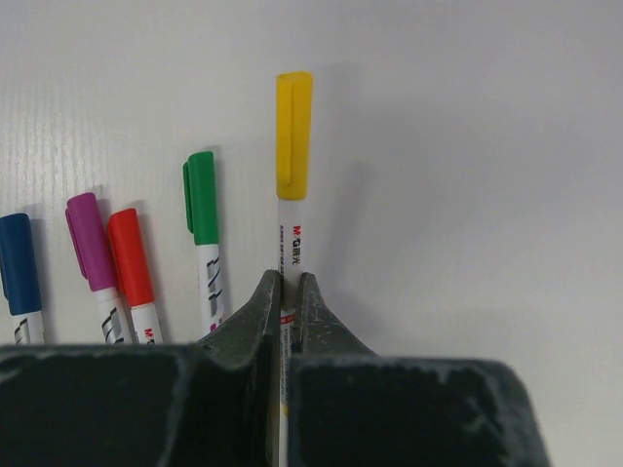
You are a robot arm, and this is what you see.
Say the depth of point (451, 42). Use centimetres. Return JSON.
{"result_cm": 20}
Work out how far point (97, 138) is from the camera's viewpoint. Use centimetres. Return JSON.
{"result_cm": 17}
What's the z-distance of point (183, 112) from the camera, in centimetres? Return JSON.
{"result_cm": 18}
